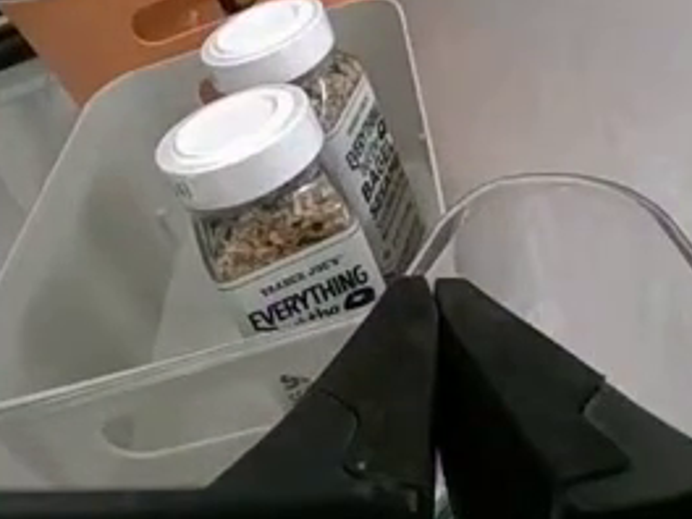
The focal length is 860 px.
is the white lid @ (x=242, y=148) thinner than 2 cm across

No

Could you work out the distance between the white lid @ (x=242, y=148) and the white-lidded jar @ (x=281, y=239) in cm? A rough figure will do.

3

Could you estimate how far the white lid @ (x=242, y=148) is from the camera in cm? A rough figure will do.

21

